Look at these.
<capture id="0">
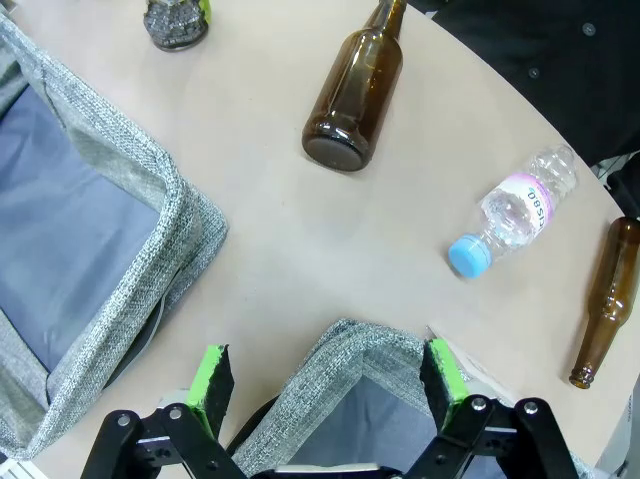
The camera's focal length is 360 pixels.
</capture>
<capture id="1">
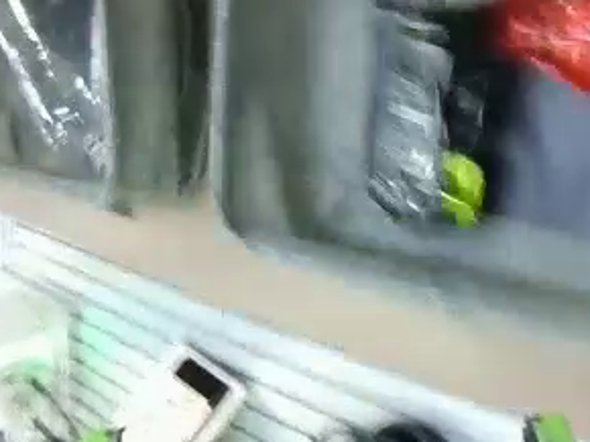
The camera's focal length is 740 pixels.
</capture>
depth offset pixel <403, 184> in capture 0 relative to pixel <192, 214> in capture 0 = 10.8 cm
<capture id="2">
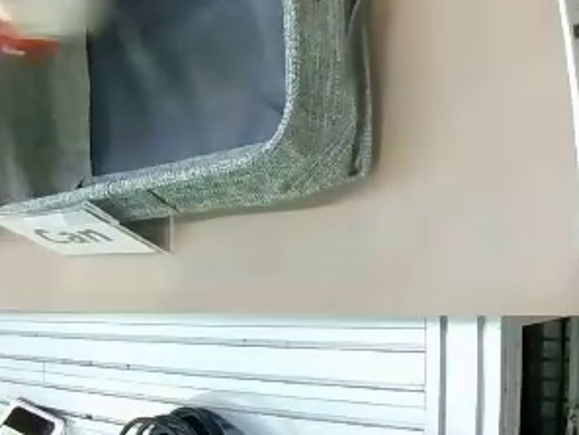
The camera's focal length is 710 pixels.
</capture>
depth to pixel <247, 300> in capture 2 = 45.1 cm
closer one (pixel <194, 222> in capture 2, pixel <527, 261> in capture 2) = pixel <527, 261> in capture 2
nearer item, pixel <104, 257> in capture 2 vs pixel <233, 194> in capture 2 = pixel <233, 194> in capture 2
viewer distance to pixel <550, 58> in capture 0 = 30.5 cm
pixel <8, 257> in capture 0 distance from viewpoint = 22.6 cm
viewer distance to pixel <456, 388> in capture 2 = 50.5 cm
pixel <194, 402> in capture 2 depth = 64.8 cm
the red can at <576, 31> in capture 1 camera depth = 29.0 cm
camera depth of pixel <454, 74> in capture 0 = 31.7 cm
